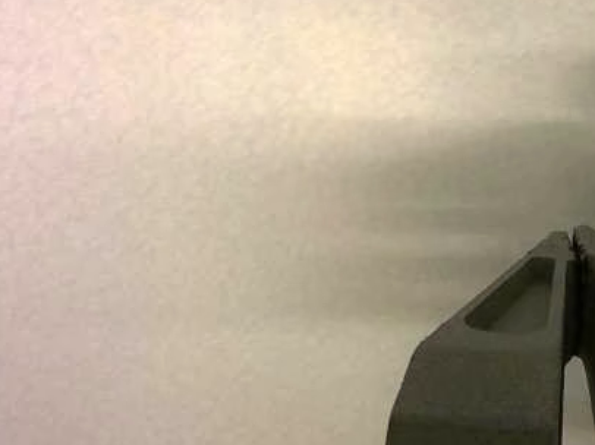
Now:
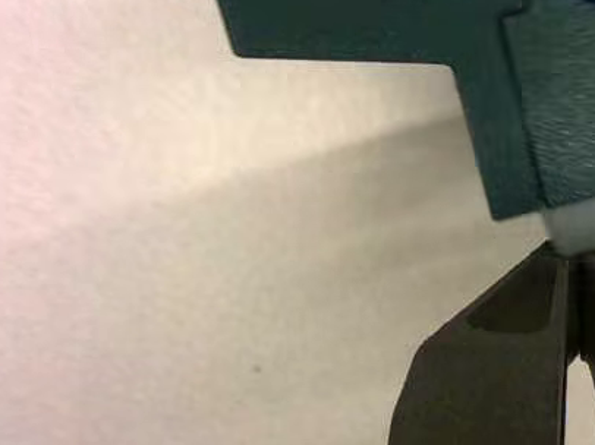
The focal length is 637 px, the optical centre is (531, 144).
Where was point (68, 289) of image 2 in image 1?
[479, 110]
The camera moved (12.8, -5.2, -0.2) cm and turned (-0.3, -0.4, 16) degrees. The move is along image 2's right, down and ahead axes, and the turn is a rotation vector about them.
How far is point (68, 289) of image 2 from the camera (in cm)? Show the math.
Match in image 1: (479, 110)
Lens distortion: too large to triangulate
Depth ≈ 19.7 cm
